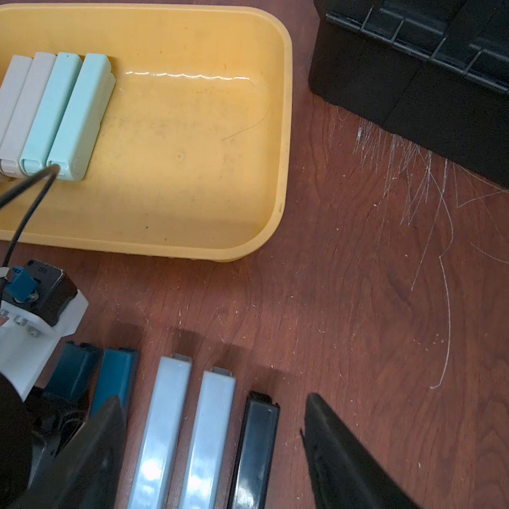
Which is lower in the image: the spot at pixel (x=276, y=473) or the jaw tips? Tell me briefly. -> In the image, the spot at pixel (x=276, y=473) appears lower than the jaw tips.
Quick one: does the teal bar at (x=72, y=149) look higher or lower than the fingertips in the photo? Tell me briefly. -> The teal bar at (x=72, y=149) is higher in the photo.
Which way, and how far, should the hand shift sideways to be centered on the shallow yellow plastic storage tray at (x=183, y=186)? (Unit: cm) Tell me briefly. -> Best guess: 4.2 centimetres to the left.
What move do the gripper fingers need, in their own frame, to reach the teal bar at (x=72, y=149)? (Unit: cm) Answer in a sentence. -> Go 15.5 centimetres to the left, 4.3 centimetres up and 24.7 centimetres forward.
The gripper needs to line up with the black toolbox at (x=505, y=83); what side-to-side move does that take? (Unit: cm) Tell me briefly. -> Something like 21.3 centimetres to the right.
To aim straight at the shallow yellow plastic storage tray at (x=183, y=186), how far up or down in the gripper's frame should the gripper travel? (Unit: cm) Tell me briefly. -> Target offset 0.7 centimetres up.
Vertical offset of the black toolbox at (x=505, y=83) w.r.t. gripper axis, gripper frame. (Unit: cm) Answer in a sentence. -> The black toolbox at (x=505, y=83) is 9.7 centimetres up.
